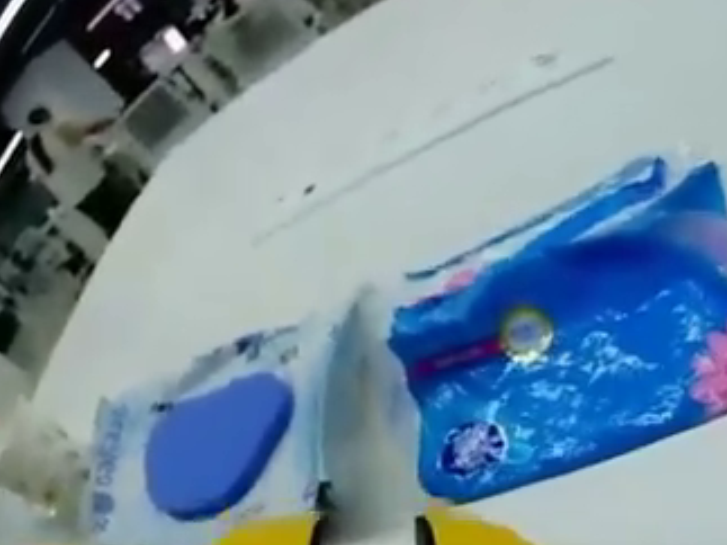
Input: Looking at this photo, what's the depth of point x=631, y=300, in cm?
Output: approximately 13.8 centimetres
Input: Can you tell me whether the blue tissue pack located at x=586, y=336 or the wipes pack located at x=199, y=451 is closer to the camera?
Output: the blue tissue pack
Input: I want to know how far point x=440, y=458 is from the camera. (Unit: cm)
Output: approximately 15.1 centimetres
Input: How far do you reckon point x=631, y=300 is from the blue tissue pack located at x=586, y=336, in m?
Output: approximately 0.019 metres
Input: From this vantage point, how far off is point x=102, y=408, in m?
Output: approximately 0.276 metres
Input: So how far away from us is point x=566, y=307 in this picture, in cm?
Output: approximately 15.0 centimetres
